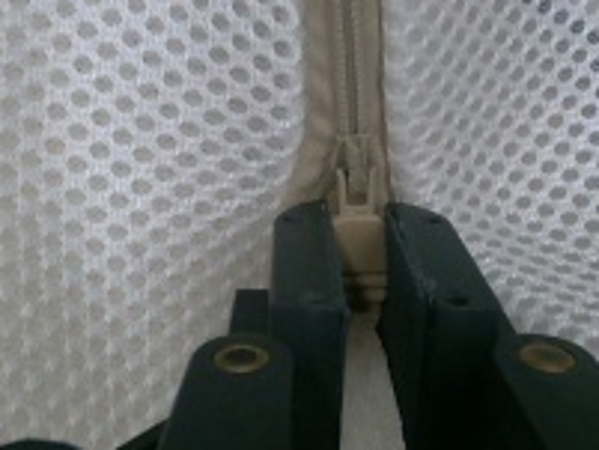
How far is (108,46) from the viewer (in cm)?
9.5

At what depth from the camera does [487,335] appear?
6.7cm

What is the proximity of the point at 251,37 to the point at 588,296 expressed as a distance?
67 millimetres

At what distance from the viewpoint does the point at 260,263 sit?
0.097 metres

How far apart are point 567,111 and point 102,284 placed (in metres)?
0.079

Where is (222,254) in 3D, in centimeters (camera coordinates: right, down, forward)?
(-1.2, 0.4, 9.6)

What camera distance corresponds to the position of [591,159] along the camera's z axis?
0.108 m

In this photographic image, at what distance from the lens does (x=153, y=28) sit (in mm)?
96

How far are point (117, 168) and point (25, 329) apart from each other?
26mm

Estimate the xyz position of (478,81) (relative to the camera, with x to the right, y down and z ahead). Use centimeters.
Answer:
(2.9, -2.3, 10.6)

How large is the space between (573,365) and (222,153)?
0.057m

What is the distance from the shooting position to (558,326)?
0.325ft

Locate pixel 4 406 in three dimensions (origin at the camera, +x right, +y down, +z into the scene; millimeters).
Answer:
(-40, 25, 89)

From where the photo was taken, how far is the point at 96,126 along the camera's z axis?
0.094 meters

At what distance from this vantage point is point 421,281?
0.233 feet

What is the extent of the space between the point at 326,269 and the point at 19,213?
4.7 centimetres

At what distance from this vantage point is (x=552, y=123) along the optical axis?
0.108 meters

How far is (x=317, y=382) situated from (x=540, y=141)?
63 mm
